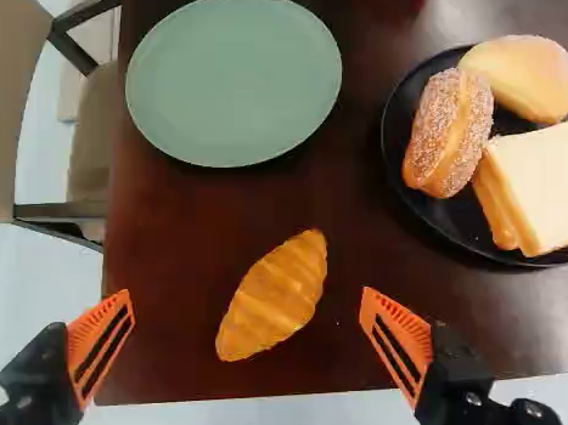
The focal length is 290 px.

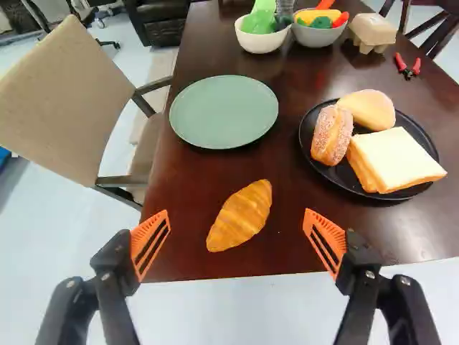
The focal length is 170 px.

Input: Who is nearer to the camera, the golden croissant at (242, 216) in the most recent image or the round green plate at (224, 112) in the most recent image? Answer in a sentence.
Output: The golden croissant at (242, 216) in the most recent image and the round green plate at (224, 112) in the most recent image differ in depth, and the closer of them is the golden croissant.
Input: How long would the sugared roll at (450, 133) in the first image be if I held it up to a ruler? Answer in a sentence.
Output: The longest visible dimension of the sugared roll at (450, 133) in the first image is 13.0 cm.
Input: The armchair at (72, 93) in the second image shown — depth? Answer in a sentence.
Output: From where the picture was taken, the armchair at (72, 93) in the second image shown is about 45.2 cm away.
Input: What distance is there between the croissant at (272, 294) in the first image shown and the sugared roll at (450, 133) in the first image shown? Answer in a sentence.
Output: Measured point to point, the croissant at (272, 294) in the first image shown and the sugared roll at (450, 133) in the first image shown are 21.2 cm apart.
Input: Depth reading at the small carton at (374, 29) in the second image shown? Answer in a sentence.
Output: Along the camera's viewing axis, the small carton at (374, 29) in the second image shown is 47.2 cm out.
